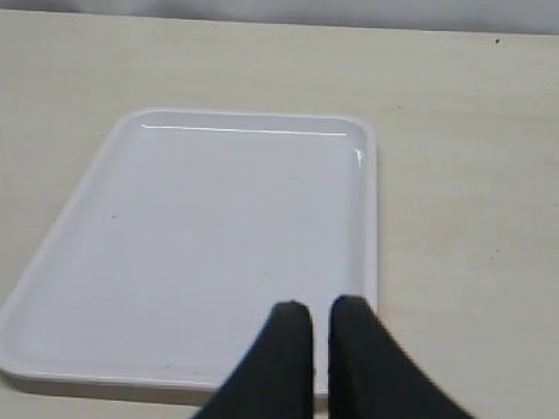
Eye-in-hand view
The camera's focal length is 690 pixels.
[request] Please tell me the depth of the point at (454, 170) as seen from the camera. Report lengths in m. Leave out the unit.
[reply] 0.501
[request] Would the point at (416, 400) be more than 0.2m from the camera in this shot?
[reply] nope
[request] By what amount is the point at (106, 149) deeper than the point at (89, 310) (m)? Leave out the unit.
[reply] 0.114
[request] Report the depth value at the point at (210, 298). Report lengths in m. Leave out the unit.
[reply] 0.399
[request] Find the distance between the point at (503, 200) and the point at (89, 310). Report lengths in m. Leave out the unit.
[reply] 0.279
